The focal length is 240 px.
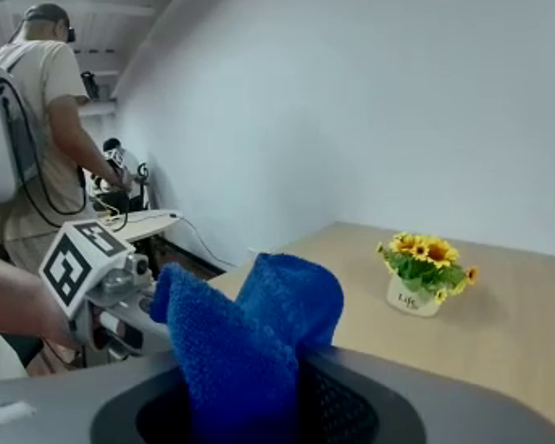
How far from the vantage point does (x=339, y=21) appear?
0.93 metres

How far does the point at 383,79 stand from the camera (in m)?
0.91

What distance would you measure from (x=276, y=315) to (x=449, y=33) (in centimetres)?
113.7

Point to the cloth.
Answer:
[247,372]

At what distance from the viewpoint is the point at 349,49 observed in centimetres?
95.2

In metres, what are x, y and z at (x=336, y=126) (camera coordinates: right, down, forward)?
(0.287, -0.462, 1.125)

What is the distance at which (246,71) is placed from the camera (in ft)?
4.62

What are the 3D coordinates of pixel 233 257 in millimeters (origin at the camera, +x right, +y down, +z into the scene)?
(-390, 313, 2104)

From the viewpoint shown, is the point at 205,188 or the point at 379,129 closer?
the point at 379,129

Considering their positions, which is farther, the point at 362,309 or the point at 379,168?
the point at 379,168

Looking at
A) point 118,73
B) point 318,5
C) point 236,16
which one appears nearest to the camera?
point 318,5

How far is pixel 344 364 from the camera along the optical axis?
0.08 m

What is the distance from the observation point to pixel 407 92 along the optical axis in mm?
859

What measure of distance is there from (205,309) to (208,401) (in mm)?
30

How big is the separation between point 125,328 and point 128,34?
12.453ft

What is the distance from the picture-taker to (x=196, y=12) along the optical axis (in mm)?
1540

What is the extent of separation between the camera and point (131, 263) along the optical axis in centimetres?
22.9

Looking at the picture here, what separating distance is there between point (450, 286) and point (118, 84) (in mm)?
4281
